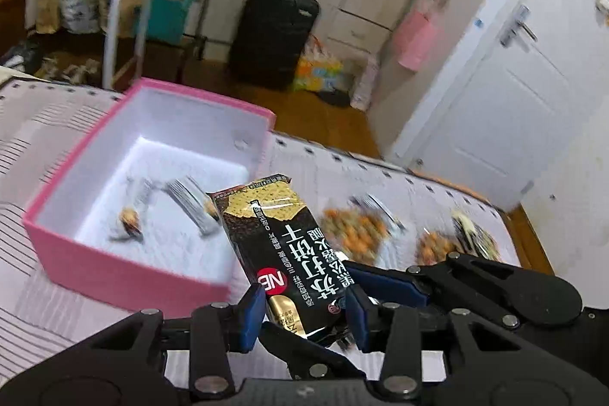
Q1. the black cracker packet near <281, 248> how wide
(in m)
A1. around 0.053m

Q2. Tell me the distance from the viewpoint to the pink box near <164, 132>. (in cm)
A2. around 46.2cm

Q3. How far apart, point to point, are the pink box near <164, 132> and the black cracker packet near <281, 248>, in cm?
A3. around 37.3cm

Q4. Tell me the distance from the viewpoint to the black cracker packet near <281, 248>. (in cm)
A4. around 18.9cm

